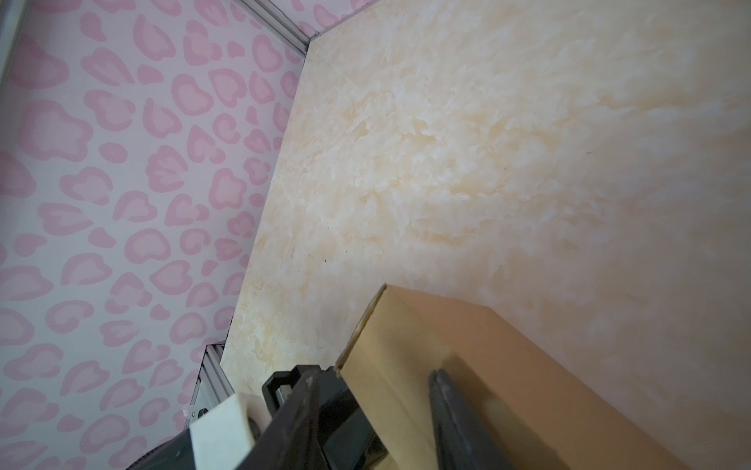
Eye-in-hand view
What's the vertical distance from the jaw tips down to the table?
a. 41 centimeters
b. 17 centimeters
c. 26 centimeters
b
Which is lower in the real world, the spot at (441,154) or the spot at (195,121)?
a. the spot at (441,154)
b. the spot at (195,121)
a
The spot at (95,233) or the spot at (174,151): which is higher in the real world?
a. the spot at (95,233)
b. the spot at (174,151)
a
